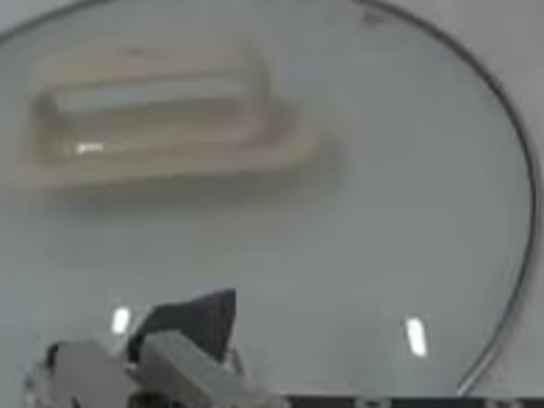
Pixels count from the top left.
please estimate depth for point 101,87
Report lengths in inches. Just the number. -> 12.9
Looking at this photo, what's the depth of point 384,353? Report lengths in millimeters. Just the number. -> 305
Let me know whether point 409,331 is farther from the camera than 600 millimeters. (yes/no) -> no
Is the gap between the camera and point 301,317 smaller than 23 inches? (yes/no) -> yes
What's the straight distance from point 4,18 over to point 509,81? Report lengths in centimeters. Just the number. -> 25.3
